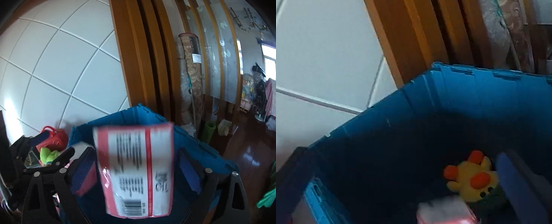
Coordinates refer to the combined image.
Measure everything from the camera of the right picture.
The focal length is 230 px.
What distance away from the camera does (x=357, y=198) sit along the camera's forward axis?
508mm

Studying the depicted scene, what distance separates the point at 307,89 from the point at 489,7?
35.97 inches

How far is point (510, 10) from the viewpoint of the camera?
3.475 feet

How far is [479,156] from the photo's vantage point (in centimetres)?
55.4

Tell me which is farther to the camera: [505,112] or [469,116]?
[469,116]

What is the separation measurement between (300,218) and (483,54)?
3.308 ft

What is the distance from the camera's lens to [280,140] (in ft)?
2.181

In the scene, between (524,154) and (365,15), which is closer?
(524,154)

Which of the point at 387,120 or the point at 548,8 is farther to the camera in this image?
the point at 548,8

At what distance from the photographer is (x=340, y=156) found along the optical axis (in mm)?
471

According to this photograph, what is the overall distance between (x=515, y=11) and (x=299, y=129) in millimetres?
1170

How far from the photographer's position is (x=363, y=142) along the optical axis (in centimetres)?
49.7

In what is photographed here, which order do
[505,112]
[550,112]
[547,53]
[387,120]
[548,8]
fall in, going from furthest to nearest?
[547,53]
[548,8]
[387,120]
[505,112]
[550,112]

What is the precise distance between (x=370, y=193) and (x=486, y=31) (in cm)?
86.3

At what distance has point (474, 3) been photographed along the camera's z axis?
0.905m

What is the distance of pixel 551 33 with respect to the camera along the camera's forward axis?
114.9 centimetres

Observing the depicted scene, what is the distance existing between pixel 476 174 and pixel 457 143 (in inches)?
5.28

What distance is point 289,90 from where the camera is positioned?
2.157ft

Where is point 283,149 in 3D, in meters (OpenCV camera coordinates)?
(-0.431, 0.136, 0.676)

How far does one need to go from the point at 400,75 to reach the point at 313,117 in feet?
1.082

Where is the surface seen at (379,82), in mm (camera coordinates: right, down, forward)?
(-130, -111, 863)

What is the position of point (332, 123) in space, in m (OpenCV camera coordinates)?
(-0.286, 0.044, 0.775)

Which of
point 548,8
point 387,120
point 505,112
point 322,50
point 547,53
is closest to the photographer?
point 505,112
